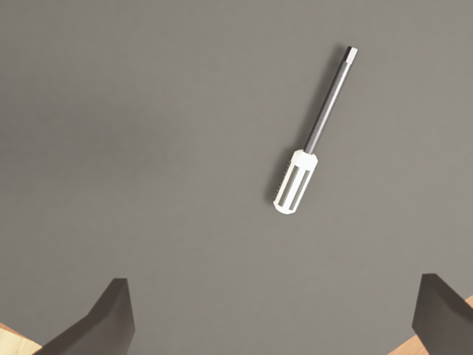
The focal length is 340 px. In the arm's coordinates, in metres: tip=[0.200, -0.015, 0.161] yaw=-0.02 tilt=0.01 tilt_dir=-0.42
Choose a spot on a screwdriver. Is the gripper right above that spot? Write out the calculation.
Screwdriver: at (305, 157)
Going straight down, the gripper lands at: (250, 157)
Gap right in the picture ≈ 0.039 m
Gap up in the picture ≈ 0.005 m
Picture right, in the arm's axes = (cos(yaw), sin(yaw)) = (cos(-0.02), sin(-0.02)) = (1.000, -0.020)
Picture up, in the arm's axes = (-sin(yaw), cos(yaw)) = (0.020, 1.000)
Move = gap right × picture right + gap up × picture up = 0.039 × (1.000, -0.020) + 0.005 × (0.020, 1.000) = (0.039, 0.004) m
New position = tip + move = (0.200, -0.015) + (0.039, 0.004) = (0.239, -0.011) m
Length of the move = √(0.039² + 0.004²) = 0.039 m
Lined up (within 0.02 m)? 0.039 ≥ 0.02, so no
